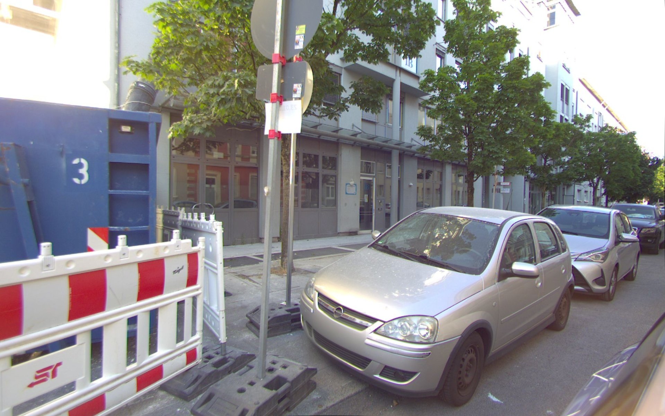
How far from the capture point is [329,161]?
13530 millimetres

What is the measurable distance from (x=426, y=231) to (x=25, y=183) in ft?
11.6

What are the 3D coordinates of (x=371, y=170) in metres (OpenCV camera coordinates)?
(2.15, -1.64, 17.25)

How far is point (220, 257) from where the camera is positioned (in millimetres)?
7943

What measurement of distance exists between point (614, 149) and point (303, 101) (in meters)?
29.0

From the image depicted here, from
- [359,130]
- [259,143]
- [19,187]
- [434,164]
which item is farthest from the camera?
[434,164]

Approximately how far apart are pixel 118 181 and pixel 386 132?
1299cm

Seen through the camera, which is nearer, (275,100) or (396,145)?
(275,100)

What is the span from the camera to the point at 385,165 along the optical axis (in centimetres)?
1498

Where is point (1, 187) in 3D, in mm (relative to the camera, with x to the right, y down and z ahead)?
(-2442, -117, 2573)

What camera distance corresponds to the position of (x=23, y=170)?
258 cm

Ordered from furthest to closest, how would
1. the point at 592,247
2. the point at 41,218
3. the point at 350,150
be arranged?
the point at 350,150 → the point at 592,247 → the point at 41,218

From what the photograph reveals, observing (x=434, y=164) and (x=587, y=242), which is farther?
(x=434, y=164)

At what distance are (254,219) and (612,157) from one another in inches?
1101

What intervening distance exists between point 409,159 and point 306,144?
6.06 metres

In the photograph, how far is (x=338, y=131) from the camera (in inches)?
516

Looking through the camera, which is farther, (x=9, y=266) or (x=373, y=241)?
(x=373, y=241)

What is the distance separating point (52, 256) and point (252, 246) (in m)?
7.12

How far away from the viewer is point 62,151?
274 centimetres

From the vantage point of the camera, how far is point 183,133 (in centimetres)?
552

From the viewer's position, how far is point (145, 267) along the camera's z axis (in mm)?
6682

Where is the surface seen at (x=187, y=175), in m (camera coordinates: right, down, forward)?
(-10.07, -1.95, 24.58)

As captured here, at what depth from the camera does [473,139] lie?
997 cm
